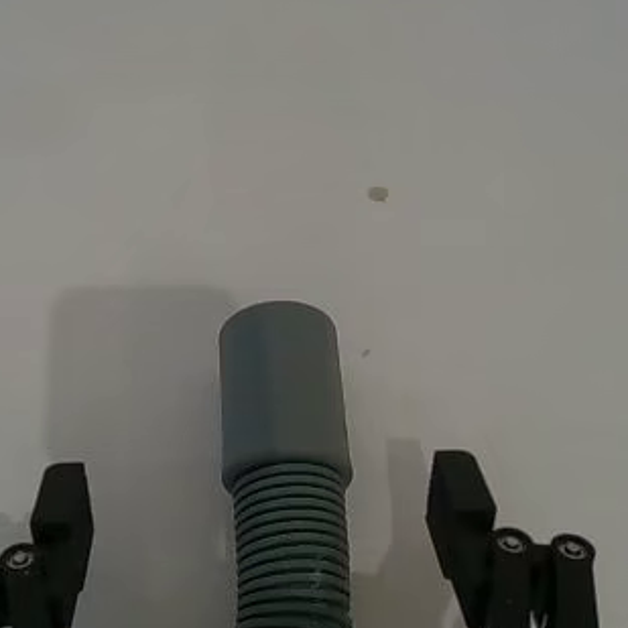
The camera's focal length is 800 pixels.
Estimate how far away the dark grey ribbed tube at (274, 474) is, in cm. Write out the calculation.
Real size ≈ 2.7 cm
Edges: (222, 476), (350, 473)
Size in pixels = √((350 − 222)² + (476 − 473)²) = 128 px
Distance = focal length × real size ÷ size in pixels = 800 × 2.7 ÷ 128 = 16.9 cm
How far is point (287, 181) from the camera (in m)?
0.23
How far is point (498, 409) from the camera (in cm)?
20.4
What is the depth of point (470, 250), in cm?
22.4
